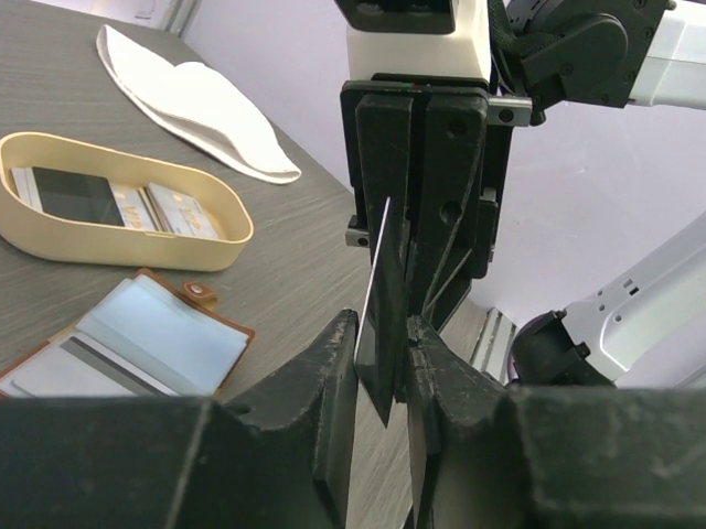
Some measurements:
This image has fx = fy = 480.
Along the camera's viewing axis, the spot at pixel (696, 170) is 60.1 centimetres out.
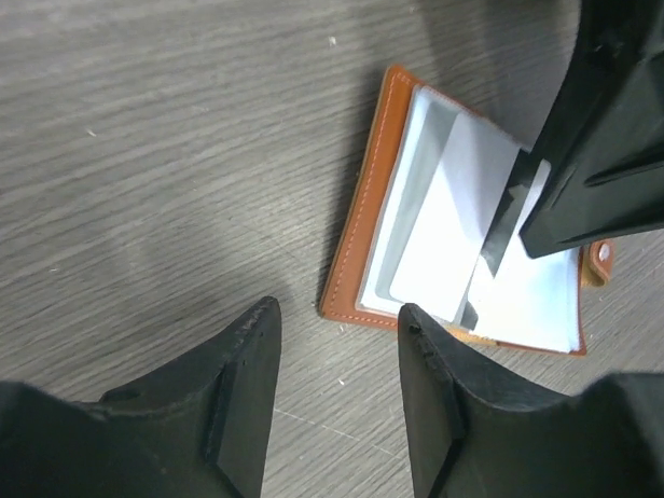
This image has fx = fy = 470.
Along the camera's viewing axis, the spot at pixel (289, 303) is 17.9 centimetres out.
